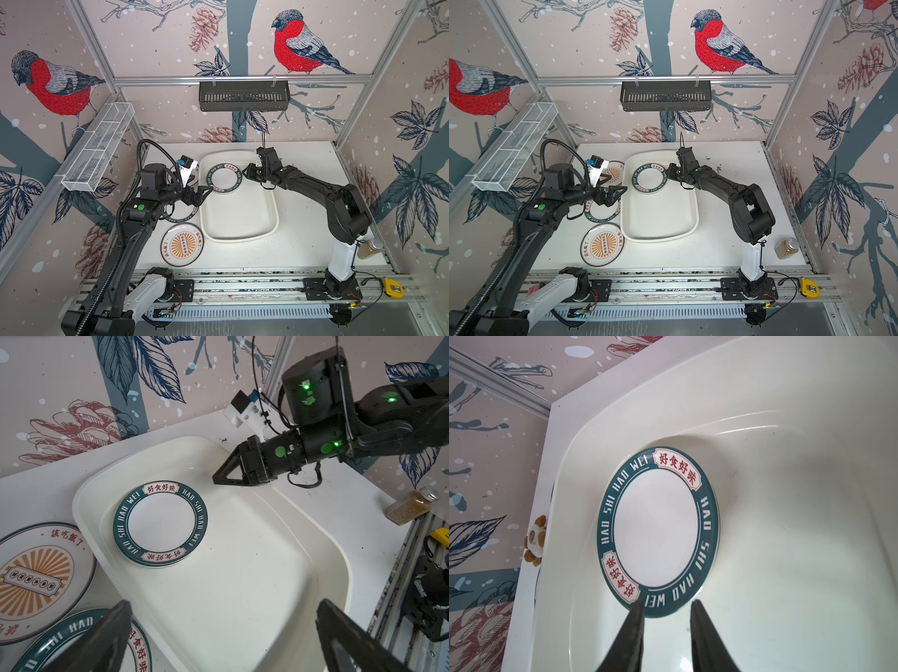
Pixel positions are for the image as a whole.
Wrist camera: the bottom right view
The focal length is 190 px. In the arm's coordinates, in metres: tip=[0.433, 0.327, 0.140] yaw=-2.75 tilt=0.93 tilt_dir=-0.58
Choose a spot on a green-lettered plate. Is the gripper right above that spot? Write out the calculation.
Green-lettered plate: at (658, 534)
Where the gripper would land: (737, 580)
Offset right in the image ≈ -0.080 m
Offset up in the image ≈ 0.046 m
Image right, in the arm's axes = (cos(yaw), sin(yaw)) = (cos(-2.75), sin(-2.75)) = (-0.924, -0.382)
Image up, in the arm's axes = (-sin(yaw), cos(yaw)) = (0.382, -0.924)
Move = offset right × image right + offset up × image up = -0.080 × (-0.924, -0.382) + 0.046 × (0.382, -0.924) = (0.091, -0.012) m
Target = tip + move = (0.433, 0.327) + (0.091, -0.012) = (0.524, 0.315) m
Length of the move = √(0.091² + (-0.012)²) = 0.092 m
Lined up (within 0.02 m)? 0.092 ≥ 0.02, so no
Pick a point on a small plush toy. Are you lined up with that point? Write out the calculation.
Small plush toy: at (533, 540)
Where the gripper would land: (737, 580)
Offset right in the image ≈ -0.408 m
Offset up in the image ≈ 0.053 m
Image right, in the arm's axes = (cos(yaw), sin(yaw)) = (cos(-2.75), sin(-2.75)) = (-0.924, -0.382)
Image up, in the arm's axes = (-sin(yaw), cos(yaw)) = (0.382, -0.924)
Move = offset right × image right + offset up × image up = -0.408 × (-0.924, -0.382) + 0.053 × (0.382, -0.924) = (0.397, 0.107) m
Target = tip + move = (0.433, 0.327) + (0.397, 0.107) = (0.830, 0.434) m
Length of the move = √(0.397² + 0.107²) = 0.411 m
Lined up (within 0.02 m)? 0.411 ≥ 0.02, so no
